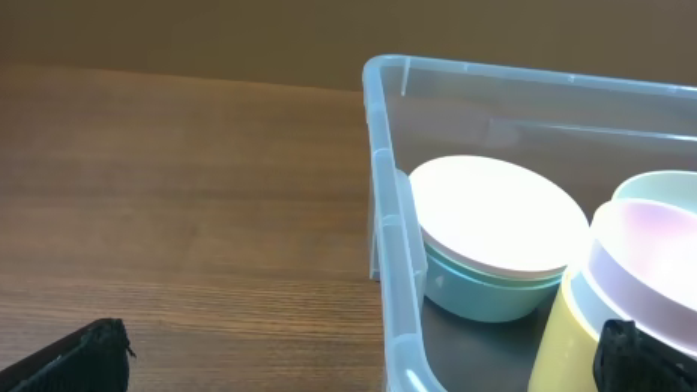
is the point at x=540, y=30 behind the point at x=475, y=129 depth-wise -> yep
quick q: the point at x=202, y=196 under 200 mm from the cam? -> nope
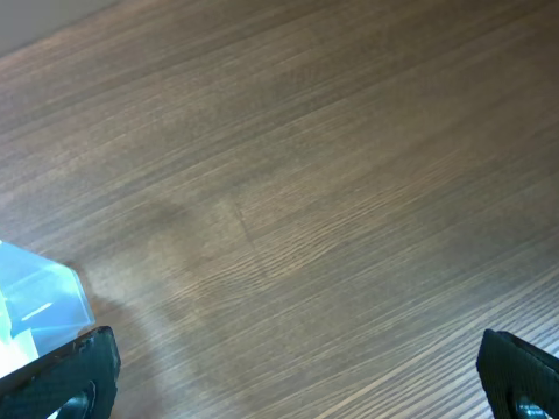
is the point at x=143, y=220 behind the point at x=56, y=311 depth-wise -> yep
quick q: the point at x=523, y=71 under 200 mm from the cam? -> nope
